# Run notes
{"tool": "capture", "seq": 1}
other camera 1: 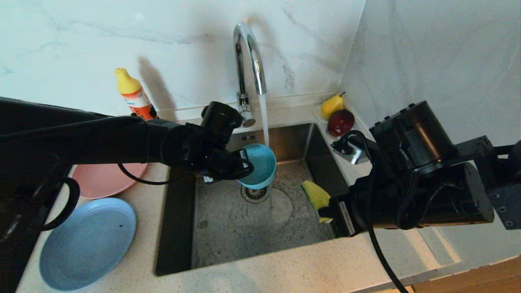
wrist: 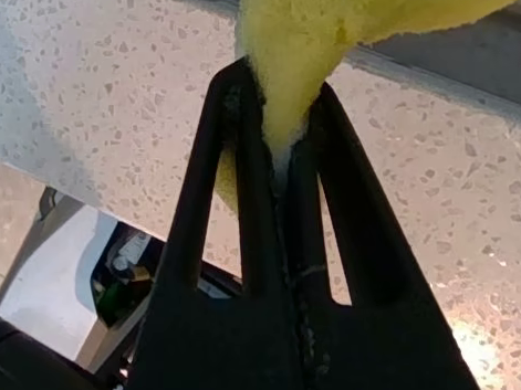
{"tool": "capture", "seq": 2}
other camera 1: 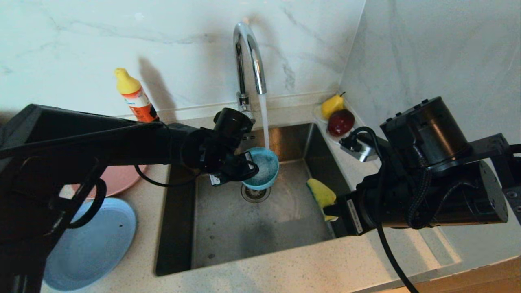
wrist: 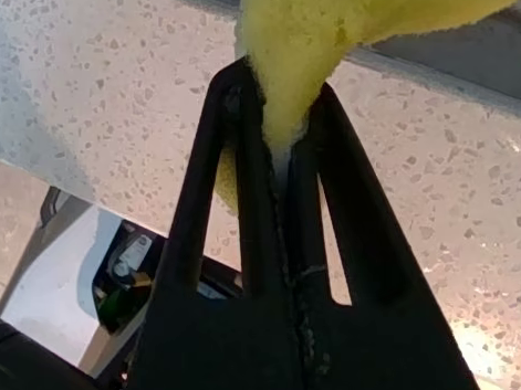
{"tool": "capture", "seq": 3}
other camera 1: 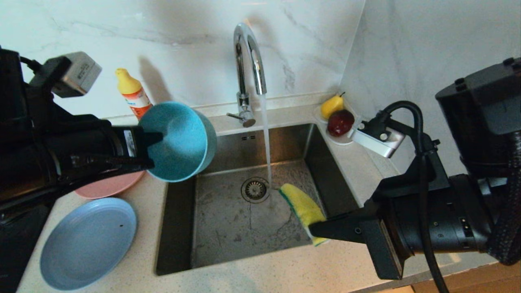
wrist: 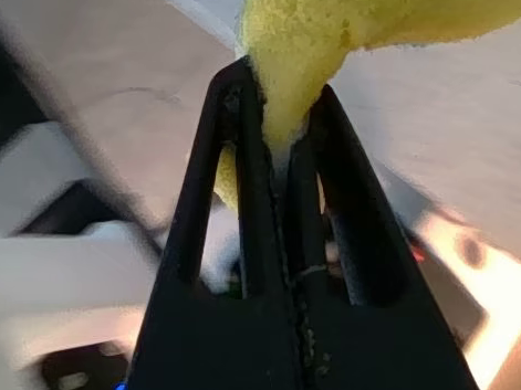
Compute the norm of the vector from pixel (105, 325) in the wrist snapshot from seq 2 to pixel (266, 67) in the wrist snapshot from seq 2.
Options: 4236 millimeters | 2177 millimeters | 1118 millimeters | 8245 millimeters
1118 millimeters
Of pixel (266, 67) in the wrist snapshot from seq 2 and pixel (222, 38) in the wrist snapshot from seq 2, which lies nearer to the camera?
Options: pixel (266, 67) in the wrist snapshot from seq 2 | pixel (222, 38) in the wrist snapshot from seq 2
pixel (266, 67) in the wrist snapshot from seq 2
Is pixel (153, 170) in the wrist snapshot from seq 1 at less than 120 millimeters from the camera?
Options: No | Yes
No
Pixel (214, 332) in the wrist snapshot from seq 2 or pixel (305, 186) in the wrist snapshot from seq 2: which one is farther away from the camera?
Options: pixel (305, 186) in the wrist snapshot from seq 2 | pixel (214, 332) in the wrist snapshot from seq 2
pixel (305, 186) in the wrist snapshot from seq 2
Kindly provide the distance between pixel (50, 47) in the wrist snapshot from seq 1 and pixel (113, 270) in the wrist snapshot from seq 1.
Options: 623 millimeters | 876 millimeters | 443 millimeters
876 millimeters
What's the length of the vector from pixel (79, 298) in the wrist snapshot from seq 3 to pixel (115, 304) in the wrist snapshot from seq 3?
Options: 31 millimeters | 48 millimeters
31 millimeters
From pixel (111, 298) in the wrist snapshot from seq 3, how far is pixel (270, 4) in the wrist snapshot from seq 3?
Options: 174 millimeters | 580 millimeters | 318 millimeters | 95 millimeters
318 millimeters
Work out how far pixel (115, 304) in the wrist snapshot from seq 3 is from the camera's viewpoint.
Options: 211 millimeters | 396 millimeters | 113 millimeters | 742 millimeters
396 millimeters
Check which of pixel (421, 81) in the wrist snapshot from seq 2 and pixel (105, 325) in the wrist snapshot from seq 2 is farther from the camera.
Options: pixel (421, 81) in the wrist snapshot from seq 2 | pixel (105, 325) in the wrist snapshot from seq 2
pixel (105, 325) in the wrist snapshot from seq 2
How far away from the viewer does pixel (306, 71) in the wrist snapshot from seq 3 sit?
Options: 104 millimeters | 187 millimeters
104 millimeters
